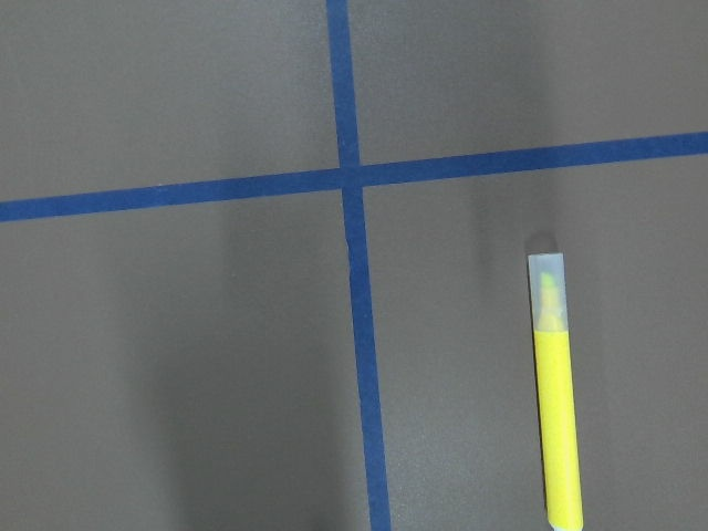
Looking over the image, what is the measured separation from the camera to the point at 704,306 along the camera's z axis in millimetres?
240

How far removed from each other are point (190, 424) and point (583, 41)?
0.872ft

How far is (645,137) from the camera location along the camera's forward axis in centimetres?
23.7

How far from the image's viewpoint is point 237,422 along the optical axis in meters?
0.258

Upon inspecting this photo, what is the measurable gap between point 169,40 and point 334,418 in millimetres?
203

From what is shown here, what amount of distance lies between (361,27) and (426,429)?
0.197m

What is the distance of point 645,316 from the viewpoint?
0.242 m

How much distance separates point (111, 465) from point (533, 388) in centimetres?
21.8

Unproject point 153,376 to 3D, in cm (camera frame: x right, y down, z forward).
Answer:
(-10.2, 5.8, 26.0)

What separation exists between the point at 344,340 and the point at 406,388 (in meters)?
0.039

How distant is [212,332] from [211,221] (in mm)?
55

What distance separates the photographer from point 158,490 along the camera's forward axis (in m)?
0.263

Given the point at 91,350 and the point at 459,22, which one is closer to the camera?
the point at 459,22

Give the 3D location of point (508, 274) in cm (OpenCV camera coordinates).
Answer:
(7.4, 0.5, 24.5)

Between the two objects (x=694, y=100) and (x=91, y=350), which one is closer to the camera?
(x=694, y=100)

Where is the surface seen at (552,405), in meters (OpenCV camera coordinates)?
(0.094, 0.067, 0.241)

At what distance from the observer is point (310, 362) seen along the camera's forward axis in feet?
0.833

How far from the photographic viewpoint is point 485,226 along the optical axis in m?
0.244

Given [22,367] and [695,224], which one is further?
[22,367]

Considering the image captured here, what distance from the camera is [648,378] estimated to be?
0.244m

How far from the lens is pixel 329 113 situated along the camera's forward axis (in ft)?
0.805
